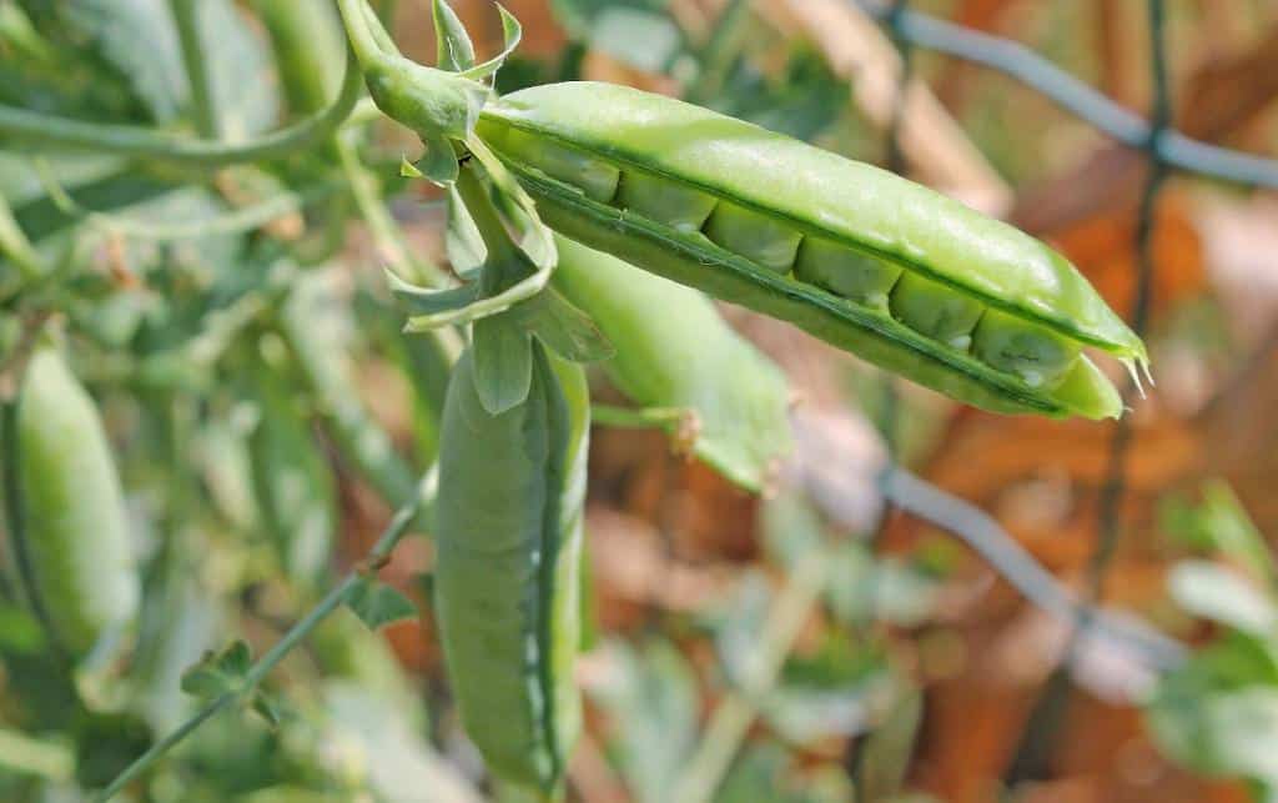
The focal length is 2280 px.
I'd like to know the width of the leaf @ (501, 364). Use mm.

About 6 mm.

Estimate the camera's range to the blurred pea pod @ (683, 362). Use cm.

About 30.4 cm.

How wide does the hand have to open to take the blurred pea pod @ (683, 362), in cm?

About 1.5 cm.

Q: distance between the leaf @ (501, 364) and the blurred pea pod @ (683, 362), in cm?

About 6.3 cm.

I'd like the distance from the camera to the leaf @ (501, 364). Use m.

About 0.244 m.

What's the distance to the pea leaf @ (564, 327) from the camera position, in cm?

About 24.2 cm.

